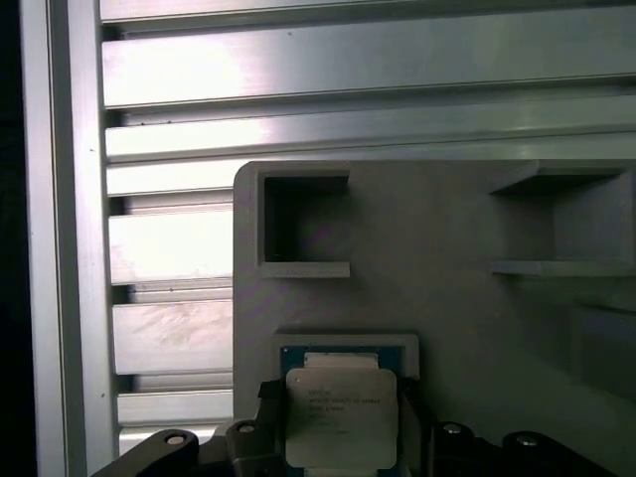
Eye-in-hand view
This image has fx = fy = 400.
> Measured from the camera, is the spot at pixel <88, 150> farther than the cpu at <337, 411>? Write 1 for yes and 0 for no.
1
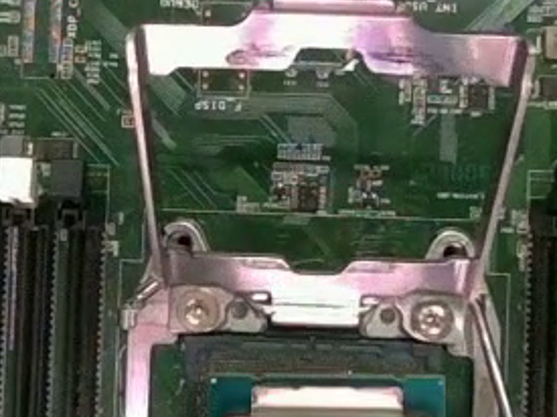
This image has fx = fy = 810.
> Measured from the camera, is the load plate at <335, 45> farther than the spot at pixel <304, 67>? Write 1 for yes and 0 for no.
0
